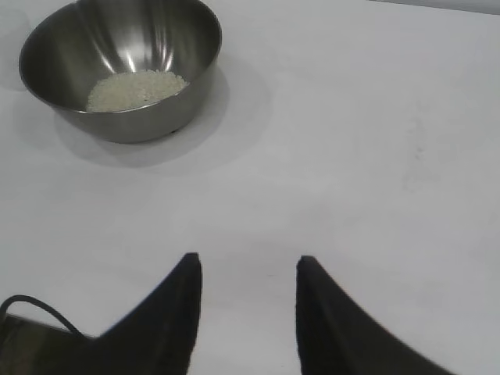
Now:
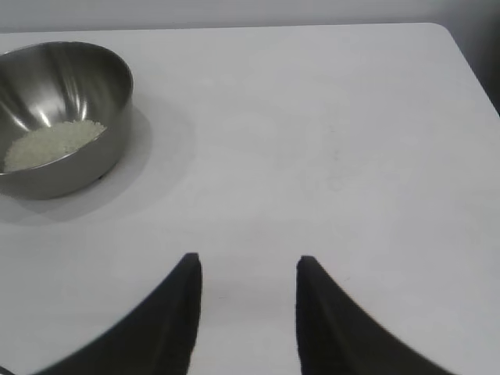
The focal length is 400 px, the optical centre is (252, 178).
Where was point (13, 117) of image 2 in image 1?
[102, 57]
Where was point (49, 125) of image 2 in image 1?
[134, 70]
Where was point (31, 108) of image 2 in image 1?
[120, 51]
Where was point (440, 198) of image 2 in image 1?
out of view
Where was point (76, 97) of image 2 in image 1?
[164, 47]
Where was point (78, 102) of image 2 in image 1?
[164, 53]
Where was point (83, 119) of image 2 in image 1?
[167, 70]
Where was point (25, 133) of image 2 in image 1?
[110, 75]
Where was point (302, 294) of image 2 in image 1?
on the gripper
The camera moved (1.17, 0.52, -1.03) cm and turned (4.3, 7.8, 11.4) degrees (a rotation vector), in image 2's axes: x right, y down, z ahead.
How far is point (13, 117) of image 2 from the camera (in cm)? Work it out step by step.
Match in image 1: (102, 57)
Lens distortion: small
With the camera's turn undone = (102, 57) rotated by (-4.3, -7.8, -11.4) degrees = (20, 121)
Shift in x = 20 − 13 = 7 px, too small to triangulate
Estimated depth ≈ 39.2 cm
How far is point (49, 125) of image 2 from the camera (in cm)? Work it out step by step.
Match in image 1: (134, 70)
Lens distortion: small
With the camera's turn undone = (134, 70) rotated by (-4.3, -7.8, -11.4) degrees = (57, 128)
Shift in x = 57 − 49 = 8 px, too small to triangulate
Estimated depth ≈ 40.5 cm
